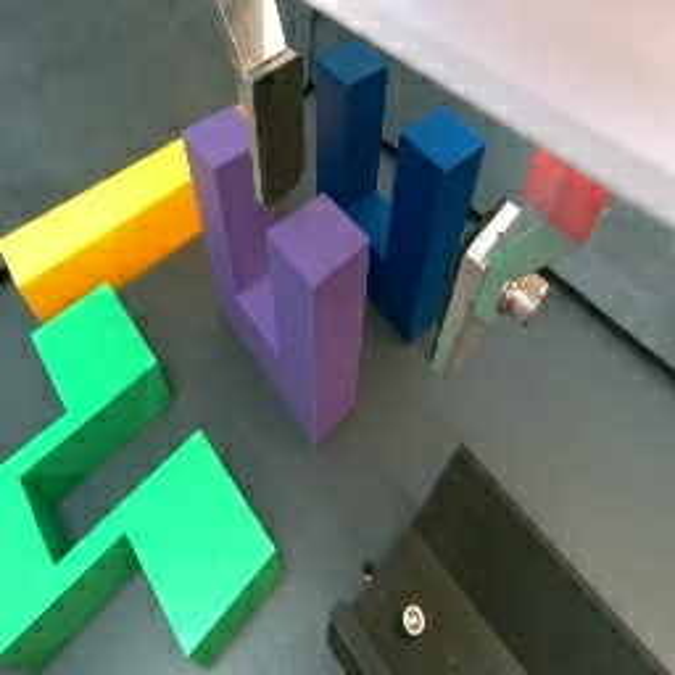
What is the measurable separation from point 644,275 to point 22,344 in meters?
0.399

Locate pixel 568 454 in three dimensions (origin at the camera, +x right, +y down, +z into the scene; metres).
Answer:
(0.136, 0.049, 0.234)

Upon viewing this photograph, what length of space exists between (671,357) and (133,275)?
0.353m

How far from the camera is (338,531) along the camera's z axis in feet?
0.695

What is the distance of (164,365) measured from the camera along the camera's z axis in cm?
25.6

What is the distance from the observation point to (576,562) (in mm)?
207

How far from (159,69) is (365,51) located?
0.598ft

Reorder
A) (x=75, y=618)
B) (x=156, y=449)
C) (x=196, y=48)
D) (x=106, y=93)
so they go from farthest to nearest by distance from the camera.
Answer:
1. (x=196, y=48)
2. (x=106, y=93)
3. (x=156, y=449)
4. (x=75, y=618)

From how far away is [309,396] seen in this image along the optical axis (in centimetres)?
20.6

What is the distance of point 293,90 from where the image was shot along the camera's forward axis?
0.508 feet

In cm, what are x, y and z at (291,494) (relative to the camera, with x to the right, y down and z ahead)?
(-2.0, 6.2, 22.0)

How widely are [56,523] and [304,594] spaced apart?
0.416 ft

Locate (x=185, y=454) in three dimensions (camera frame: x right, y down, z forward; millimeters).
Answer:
(-69, 41, 197)

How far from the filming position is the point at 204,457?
7.75 inches

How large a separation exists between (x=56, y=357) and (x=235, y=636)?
0.475 ft

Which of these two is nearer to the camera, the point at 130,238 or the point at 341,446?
the point at 341,446

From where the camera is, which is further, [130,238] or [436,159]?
[130,238]

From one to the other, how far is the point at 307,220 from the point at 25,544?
160 millimetres

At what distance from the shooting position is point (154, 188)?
0.907 feet

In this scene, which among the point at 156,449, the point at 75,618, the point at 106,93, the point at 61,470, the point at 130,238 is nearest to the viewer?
the point at 75,618

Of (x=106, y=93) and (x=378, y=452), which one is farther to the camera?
(x=106, y=93)

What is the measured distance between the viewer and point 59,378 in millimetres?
215

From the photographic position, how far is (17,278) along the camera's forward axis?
0.778 feet
